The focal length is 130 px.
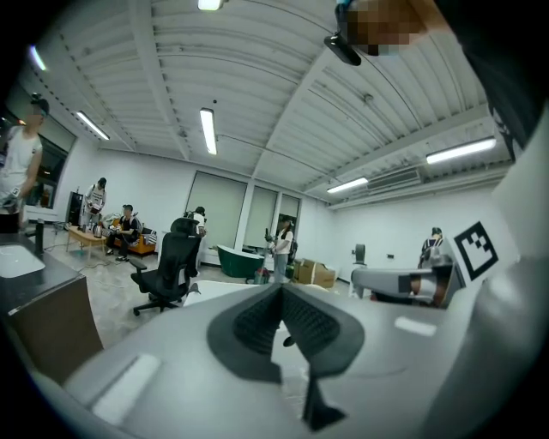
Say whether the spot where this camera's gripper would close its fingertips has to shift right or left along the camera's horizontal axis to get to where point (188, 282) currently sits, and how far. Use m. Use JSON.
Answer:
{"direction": "left", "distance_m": 0.932}

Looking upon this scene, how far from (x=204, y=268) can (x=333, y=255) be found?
3.977m

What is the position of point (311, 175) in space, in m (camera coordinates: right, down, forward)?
(0.897, -1.177, 3.234)

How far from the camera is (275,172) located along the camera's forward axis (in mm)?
3420

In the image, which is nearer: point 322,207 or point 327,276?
point 327,276

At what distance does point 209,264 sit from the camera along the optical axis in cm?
305.0

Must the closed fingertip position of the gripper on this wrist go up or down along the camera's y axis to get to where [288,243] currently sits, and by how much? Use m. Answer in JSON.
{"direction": "down", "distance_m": 0.357}

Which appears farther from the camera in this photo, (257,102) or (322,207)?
(322,207)

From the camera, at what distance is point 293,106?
51.10 inches

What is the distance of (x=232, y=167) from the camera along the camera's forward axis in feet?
10.639

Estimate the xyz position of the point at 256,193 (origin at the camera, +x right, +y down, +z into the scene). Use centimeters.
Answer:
(-61.5, -79.7, 377.4)

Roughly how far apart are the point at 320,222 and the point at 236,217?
9.066 ft

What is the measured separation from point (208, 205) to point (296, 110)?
9.805 ft

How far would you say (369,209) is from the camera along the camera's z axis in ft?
10.899

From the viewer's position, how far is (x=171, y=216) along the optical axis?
9.166ft

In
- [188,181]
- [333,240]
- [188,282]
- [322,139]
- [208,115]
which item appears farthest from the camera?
[333,240]

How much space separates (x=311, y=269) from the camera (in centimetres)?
286.3

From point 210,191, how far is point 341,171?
3.337m

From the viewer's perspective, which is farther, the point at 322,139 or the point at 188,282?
the point at 322,139

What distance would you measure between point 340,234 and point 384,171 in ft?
8.169

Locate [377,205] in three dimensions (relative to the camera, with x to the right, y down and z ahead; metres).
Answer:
(2.802, -0.412, 3.082)

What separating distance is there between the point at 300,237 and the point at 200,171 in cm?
353.6

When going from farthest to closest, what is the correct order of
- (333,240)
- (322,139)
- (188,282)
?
(333,240) → (322,139) → (188,282)

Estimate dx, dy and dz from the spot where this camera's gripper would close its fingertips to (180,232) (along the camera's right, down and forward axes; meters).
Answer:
(-0.845, 0.057, 0.853)

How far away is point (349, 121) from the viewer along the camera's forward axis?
143.3cm

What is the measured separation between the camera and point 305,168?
295.3 centimetres

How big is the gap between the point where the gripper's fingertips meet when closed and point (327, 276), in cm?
337.8
